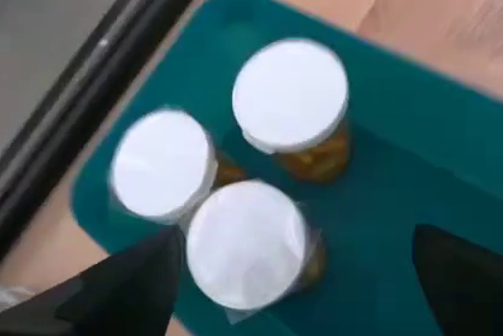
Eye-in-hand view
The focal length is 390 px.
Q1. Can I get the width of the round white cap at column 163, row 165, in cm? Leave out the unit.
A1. 4.3

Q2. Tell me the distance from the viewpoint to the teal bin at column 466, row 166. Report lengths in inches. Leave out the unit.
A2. 6.9

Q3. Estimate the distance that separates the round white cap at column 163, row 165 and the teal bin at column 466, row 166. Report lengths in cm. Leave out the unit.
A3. 13.3

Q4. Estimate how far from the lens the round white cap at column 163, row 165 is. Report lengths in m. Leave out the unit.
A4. 0.153

